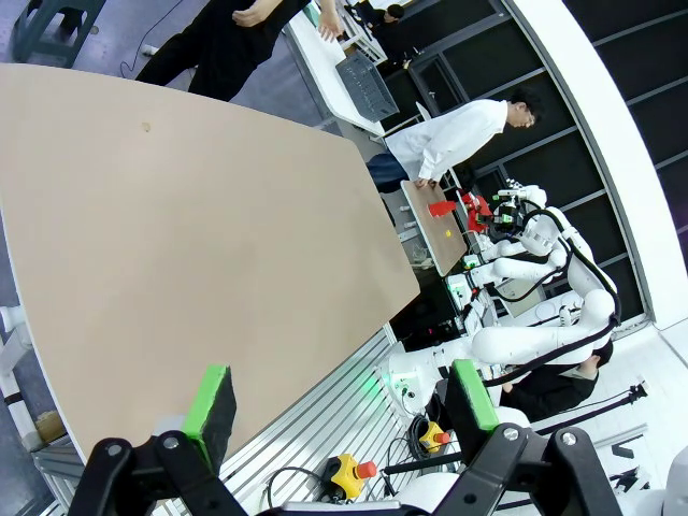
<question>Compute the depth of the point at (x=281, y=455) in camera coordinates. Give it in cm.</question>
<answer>70 cm</answer>
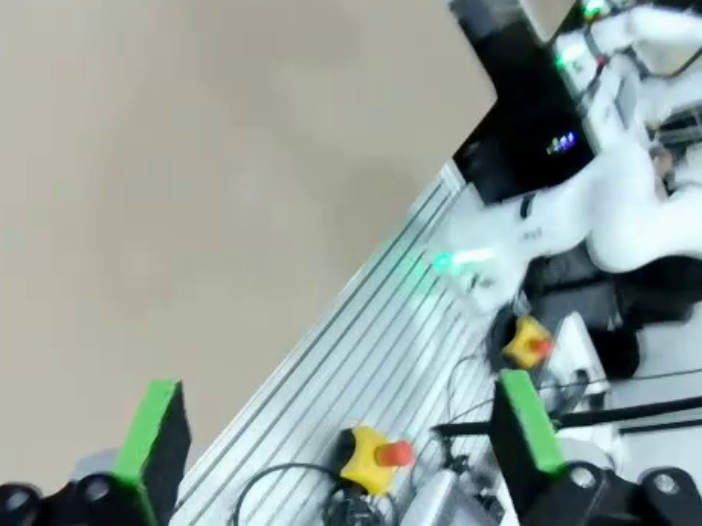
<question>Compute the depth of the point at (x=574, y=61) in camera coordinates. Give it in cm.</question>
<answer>198 cm</answer>
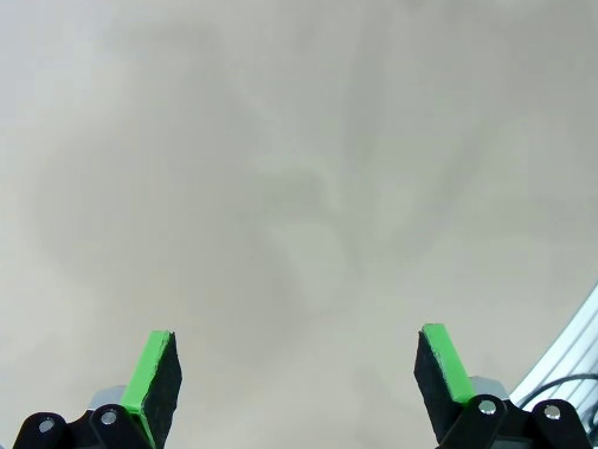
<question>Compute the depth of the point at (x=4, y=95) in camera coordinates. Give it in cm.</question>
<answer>28 cm</answer>
